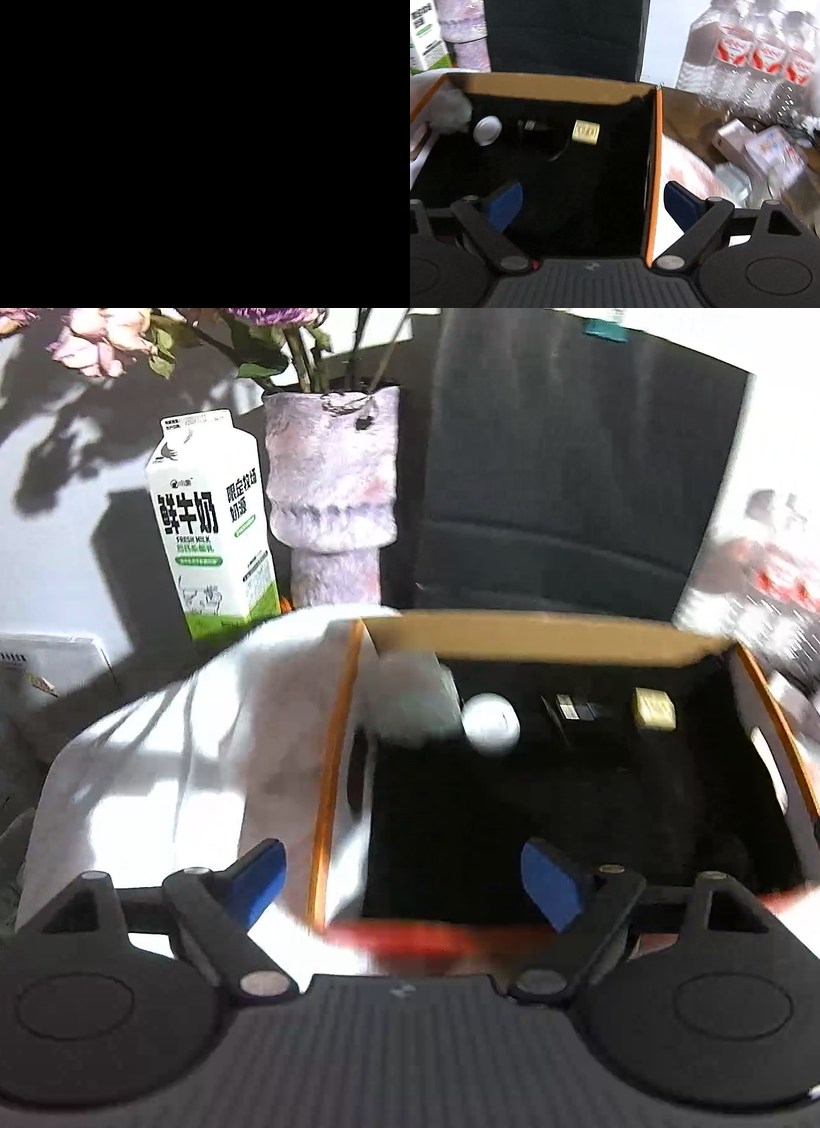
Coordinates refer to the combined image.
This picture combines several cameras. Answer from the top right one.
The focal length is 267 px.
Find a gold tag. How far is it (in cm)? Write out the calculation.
Location: (586, 133)
Opposite edges: (573, 130), (598, 134)
Apparent size = sqrt((598 - 573)^2 + (134 - 130)^2) = 25 px
Actual size: about 3.3 cm
Depth = focal length * actual size / apparent size = 267 * 3.3 / 25 = 35.2 cm
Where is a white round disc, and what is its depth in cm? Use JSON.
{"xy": [488, 130], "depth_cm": 34.7}
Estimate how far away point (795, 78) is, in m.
0.350
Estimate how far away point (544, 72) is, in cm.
43.6
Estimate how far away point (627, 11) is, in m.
0.320
